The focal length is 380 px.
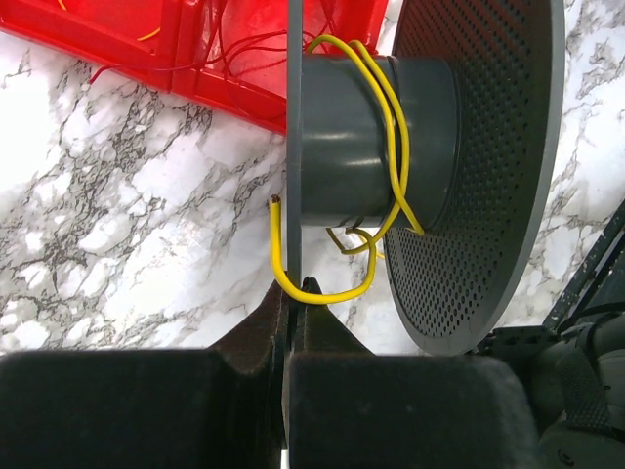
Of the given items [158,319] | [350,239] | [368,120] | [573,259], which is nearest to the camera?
[368,120]

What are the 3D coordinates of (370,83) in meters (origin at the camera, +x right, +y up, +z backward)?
(0.020, 0.056, -0.138)

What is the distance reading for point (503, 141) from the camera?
0.111m

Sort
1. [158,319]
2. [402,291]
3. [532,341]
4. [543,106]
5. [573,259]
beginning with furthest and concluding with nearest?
[573,259] > [158,319] > [532,341] > [402,291] > [543,106]

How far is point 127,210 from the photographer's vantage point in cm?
28.9

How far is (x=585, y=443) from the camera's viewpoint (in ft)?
0.478

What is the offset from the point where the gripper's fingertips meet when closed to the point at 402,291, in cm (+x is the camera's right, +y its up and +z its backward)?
(5.0, -0.7, -4.0)

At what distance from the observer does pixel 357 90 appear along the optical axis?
141 millimetres

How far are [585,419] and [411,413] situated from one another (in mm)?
166

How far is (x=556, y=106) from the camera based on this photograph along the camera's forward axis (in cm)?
9.3

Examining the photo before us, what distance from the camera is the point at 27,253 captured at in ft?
0.898

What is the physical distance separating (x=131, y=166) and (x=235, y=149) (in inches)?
3.15

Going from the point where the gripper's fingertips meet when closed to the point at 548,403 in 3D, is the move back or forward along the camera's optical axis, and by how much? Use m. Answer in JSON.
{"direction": "forward", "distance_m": 0.073}

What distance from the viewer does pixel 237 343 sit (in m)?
0.084

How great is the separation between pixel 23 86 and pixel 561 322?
0.517 metres

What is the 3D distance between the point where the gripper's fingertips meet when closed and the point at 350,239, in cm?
18.6

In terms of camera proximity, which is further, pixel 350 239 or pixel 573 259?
pixel 573 259

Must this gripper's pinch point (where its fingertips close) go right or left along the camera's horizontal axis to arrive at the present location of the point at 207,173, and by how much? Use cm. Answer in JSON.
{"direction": "left", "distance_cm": 7.9}

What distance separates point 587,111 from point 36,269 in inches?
20.54

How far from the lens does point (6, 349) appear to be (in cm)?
27.2

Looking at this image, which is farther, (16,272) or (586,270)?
(586,270)

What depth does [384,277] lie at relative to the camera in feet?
1.113

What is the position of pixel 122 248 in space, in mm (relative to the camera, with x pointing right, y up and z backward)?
(-146, -7, -289)

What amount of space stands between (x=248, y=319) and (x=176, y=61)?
21.3cm

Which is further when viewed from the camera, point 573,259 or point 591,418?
point 573,259

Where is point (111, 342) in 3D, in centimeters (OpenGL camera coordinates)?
(-15.5, -7.8, -28.8)

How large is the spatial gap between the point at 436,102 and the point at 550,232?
0.314 m
